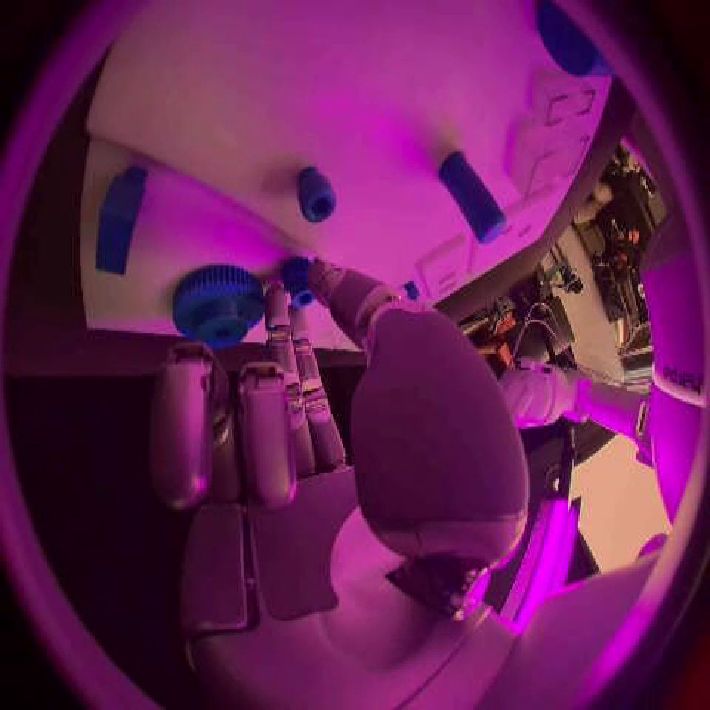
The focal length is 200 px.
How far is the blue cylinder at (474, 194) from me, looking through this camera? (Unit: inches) About 3 inches from the camera.
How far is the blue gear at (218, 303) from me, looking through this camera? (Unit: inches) About 4 inches from the camera.
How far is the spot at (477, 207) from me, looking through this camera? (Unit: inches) About 3 inches from the camera.
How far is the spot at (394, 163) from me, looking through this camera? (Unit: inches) About 3 inches from the camera.
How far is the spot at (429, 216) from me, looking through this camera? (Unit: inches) About 5 inches from the camera.
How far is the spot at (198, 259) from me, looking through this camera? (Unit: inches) About 3 inches from the camera.
